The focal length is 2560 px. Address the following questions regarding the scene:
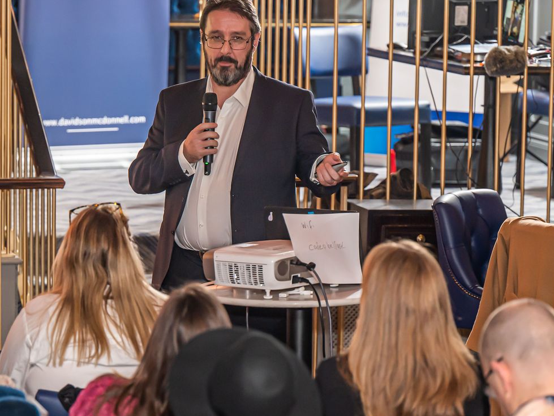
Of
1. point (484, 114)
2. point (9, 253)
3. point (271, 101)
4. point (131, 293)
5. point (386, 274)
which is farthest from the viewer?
point (484, 114)

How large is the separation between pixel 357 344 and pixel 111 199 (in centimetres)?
1209

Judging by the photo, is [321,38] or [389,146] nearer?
[389,146]

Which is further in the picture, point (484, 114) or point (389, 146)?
point (484, 114)

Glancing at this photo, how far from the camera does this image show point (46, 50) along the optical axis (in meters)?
17.0

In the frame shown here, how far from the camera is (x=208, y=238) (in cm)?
854

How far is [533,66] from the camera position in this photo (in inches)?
592

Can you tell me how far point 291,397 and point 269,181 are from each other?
14.4ft

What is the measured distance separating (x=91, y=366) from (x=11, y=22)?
4341 mm

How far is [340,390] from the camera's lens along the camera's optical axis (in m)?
5.38

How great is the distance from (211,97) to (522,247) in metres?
1.17

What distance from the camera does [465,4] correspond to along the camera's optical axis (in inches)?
626

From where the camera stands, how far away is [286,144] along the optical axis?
861 centimetres

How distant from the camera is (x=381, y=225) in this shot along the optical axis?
9318 millimetres

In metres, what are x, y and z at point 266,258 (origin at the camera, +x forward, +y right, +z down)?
(7.50, -0.03, 0.15)

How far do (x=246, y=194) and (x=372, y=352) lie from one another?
3.29m

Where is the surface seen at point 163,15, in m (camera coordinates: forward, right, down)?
(17.49, -0.78, -1.31)

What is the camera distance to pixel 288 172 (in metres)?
8.64

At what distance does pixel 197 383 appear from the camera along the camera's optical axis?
4.31m

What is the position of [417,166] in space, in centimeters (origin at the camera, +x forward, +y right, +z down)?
(1328, 73, -22)

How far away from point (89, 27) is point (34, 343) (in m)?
10.7

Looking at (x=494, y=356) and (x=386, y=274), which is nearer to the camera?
(x=494, y=356)

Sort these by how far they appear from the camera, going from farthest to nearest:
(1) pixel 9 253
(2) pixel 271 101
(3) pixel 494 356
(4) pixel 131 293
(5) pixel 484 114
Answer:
(5) pixel 484 114 > (1) pixel 9 253 > (2) pixel 271 101 > (4) pixel 131 293 > (3) pixel 494 356
